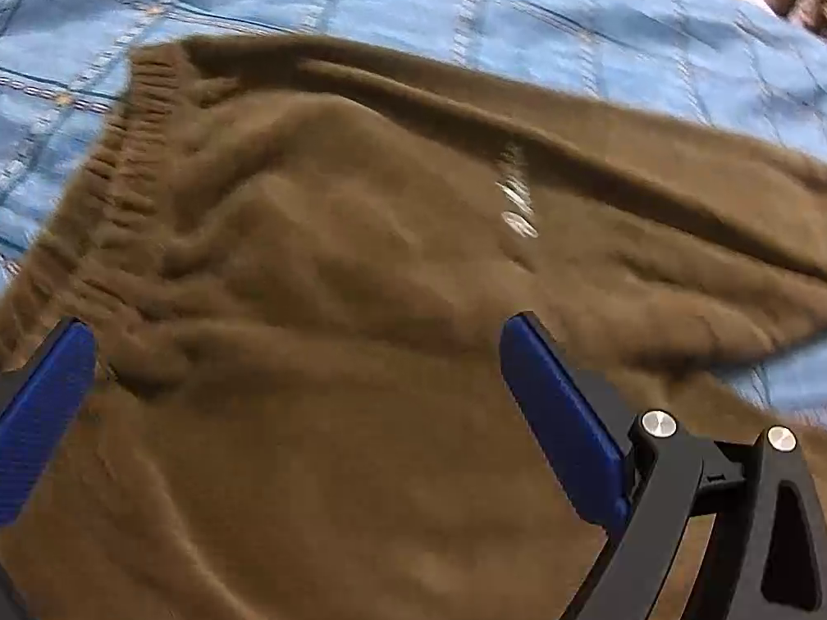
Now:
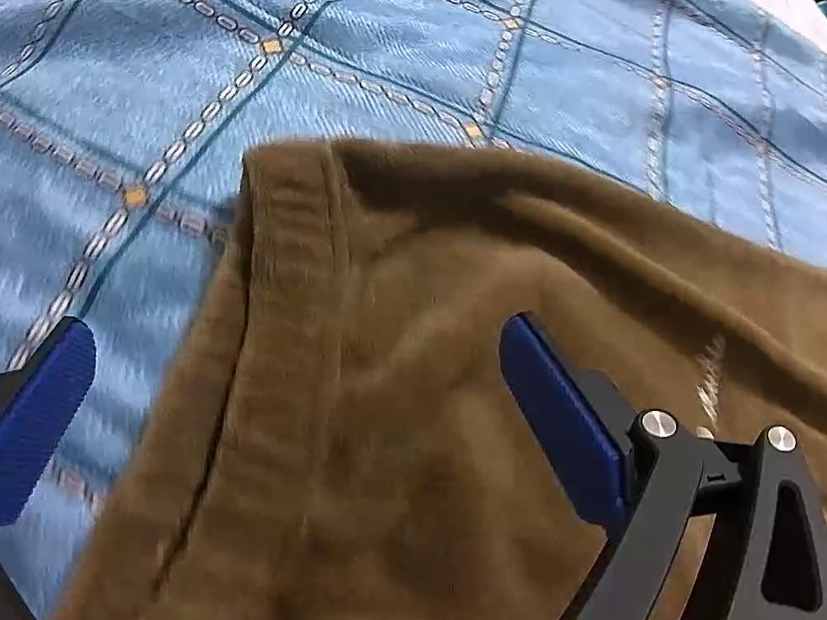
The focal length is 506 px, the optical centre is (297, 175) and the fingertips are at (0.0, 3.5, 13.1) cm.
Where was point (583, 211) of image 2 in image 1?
[377, 70]
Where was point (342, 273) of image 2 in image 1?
[185, 107]
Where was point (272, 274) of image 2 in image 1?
[140, 110]
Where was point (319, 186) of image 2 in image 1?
[170, 62]
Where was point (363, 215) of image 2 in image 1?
[201, 79]
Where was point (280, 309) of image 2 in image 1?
[145, 127]
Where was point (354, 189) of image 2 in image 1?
[195, 65]
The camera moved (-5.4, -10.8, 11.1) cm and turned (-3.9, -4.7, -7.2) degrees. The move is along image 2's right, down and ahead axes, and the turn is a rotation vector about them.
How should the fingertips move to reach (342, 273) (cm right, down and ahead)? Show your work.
Match in image 1: (185, 107)
Lens distortion: small
Without the rotation = (185, 107) rotated by (3.9, 4.7, 7.2) degrees = (238, 62)
Shift in y = 62 − 273 = -211 px
Pixels from centre = 62 − 175 = -113 px
Depth = (focal length × move down − pixels from centre × move ahead) / shift = (506 × (-10.8) − (-113) × 11.1) / (-211) = (-5464.8 − (-1254.3)) / (-211) = -4210.5 / (-211) = 20.0 cm
Right of the camera = (x − centre x) × depth / focal length = (342 − 297) × 20.0 / 506 = 1.8 cm
Down from the camera = (y − centre y) × depth / focal length = (273 − 175) × 20.0 / 506 = 3.9 cm
From the fingertips = (right, down, depth) − fingertips = (1.8, 3.9, 20.0) − (0.0, 3.5, 13.1) = (1.8, 0.4, 6.9) cm
Between the fingers? no
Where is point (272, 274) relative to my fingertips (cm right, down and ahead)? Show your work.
Match in image 1: (140, 110)
Lens distortion: small
Without the rotation = (140, 110) rotated by (3.9, 4.7, 7.2) degrees = (194, 60)
Shift in y = 60 − 274 = -214 px
Pixels from centre = 60 − 175 = -115 px
Depth = (focal length × move down − pixels from centre × move ahead) / shift = (506 × (-10.8) − (-115) × 11.1) / (-214) = (-5464.8 − (-1276.5)) / (-214) = -4188.3 / (-214) = 19.6 cm
Right of the camera = (x − centre x) × depth / focal length = (272 − 297) × 19.6 / 506 = -1.0 cm
Down from the camera = (y − centre y) × depth / focal length = (274 − 175) × 19.6 / 506 = 3.8 cm
From the fingertips = (right, down, depth) − fingertips = (-1.0, 3.8, 19.6) − (0.0, 3.5, 13.1) = (-1.0, 0.3, 6.5) cm
Between the fingers? no
